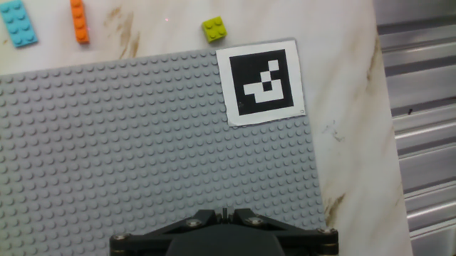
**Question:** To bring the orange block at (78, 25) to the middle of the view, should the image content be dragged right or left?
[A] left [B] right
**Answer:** B

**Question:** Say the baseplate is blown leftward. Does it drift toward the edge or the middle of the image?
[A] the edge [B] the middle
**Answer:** A

